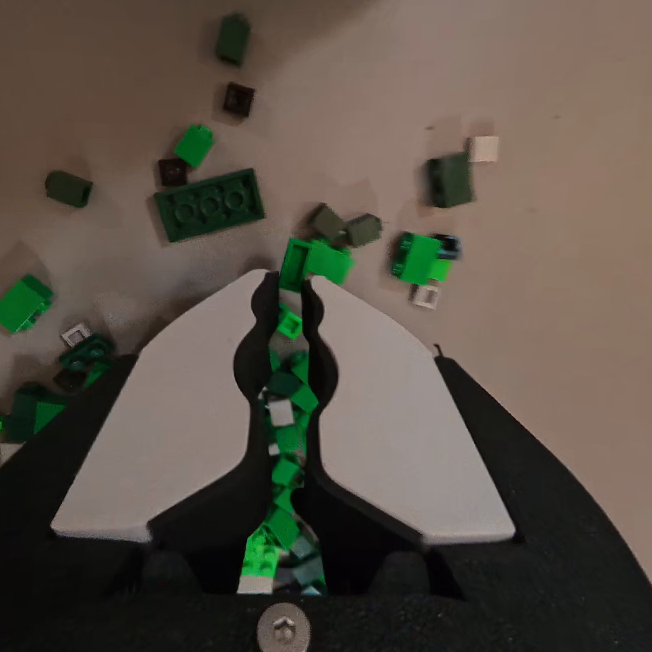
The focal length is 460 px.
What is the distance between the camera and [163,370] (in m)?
0.088

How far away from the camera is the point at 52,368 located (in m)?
0.156

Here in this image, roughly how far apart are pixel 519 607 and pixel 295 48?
144 mm

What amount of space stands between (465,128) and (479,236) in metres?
0.036

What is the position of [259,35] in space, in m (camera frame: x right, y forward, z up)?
(-0.021, 0.133, 0.086)

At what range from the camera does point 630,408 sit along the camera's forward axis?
20.0 centimetres

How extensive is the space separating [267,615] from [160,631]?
11mm

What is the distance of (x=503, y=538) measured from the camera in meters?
0.066

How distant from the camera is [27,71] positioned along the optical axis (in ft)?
0.411

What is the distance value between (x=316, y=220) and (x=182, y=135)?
49 millimetres

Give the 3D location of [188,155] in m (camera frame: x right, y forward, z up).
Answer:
(-0.042, 0.133, 0.051)

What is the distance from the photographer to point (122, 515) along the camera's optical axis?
6.3 centimetres

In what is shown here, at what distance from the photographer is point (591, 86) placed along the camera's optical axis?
0.154 metres

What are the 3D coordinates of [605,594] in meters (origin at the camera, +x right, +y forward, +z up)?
(0.034, 0.061, -0.033)

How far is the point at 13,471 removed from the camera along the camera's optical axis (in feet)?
0.220

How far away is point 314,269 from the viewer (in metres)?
0.148
